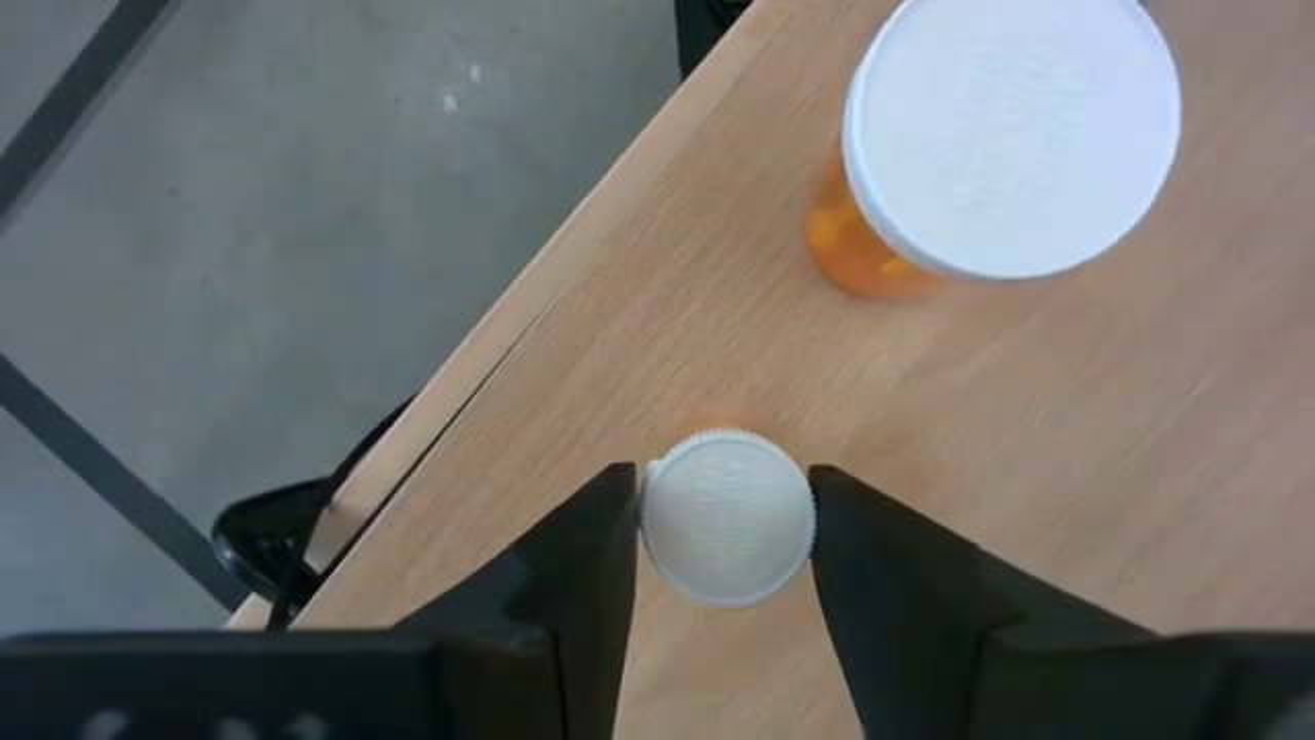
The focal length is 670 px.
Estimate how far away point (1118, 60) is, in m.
0.090
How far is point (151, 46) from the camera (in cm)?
118.2
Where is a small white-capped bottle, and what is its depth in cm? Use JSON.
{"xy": [724, 516], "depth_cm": 9.8}
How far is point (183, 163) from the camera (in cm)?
118.3
